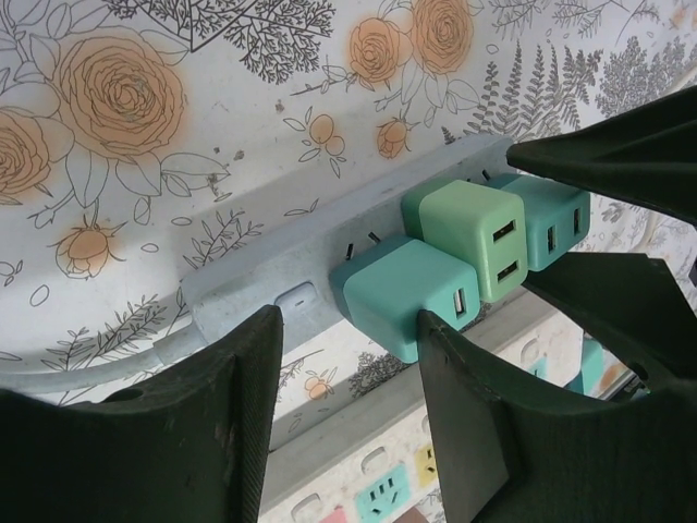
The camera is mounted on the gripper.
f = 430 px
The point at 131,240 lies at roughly 160 millimeters from the camera.
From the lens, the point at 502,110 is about 242 millimeters away.
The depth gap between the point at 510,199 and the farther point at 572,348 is 149 millimeters.
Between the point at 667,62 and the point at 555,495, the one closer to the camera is the point at 555,495.
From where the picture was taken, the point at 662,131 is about 164 millimeters away.
